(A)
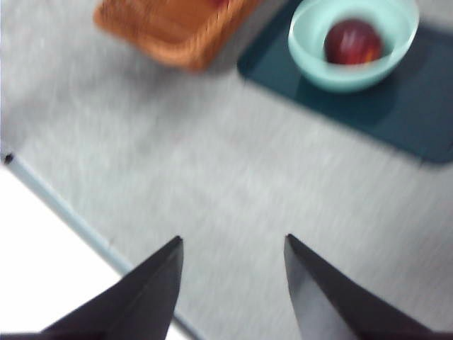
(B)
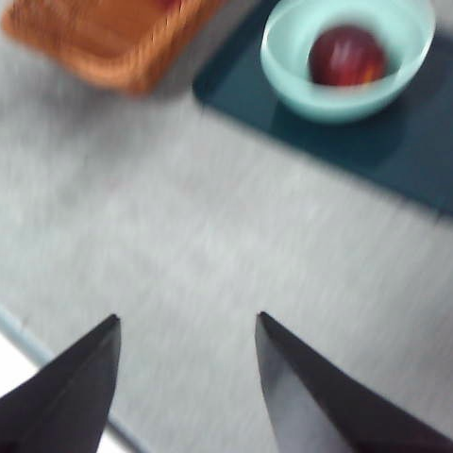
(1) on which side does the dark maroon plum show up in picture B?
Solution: right
